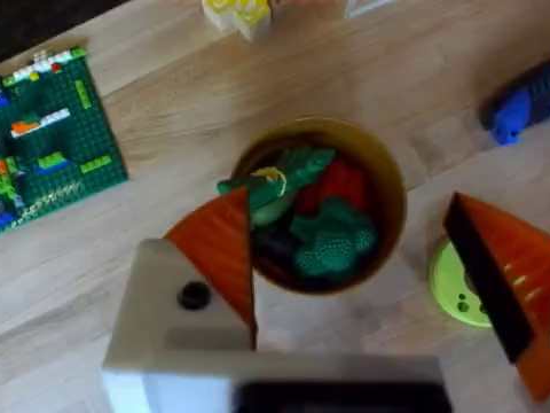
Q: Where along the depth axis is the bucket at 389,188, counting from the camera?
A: ~36.4 centimeters.
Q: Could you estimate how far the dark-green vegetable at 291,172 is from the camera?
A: ~36.8 centimeters.
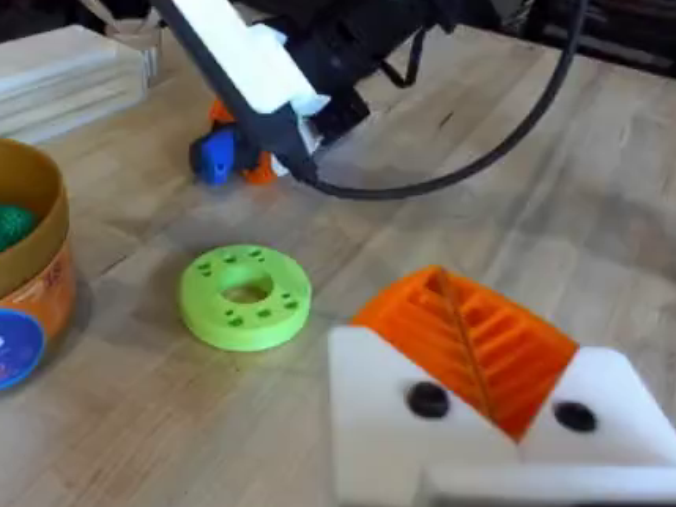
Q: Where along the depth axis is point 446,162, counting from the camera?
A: ~57.6 centimeters.
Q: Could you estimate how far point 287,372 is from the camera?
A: ~35.0 centimeters.
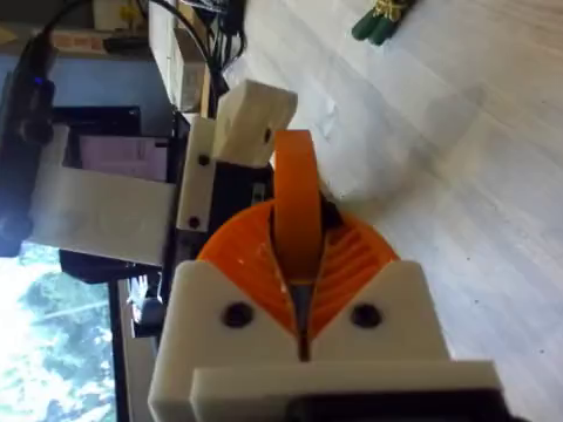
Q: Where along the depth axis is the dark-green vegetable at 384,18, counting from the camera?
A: ~36.4 centimeters.
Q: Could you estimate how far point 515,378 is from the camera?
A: ~28.3 centimeters.
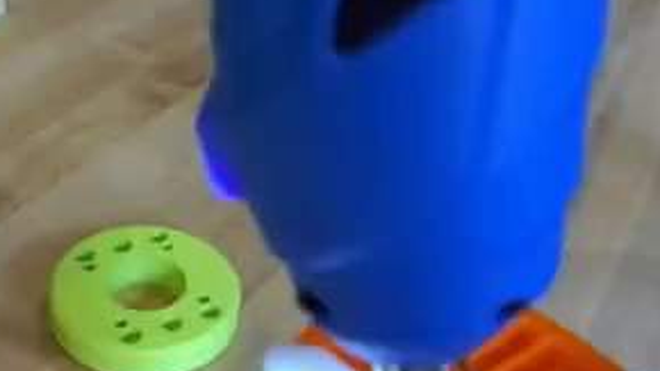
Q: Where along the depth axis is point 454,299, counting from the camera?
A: ~13.7 centimeters.
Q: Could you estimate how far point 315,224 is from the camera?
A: ~13.3 centimeters.
